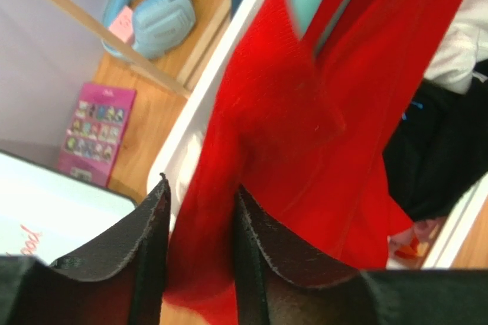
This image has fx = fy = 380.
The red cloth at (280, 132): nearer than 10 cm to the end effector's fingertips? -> Yes
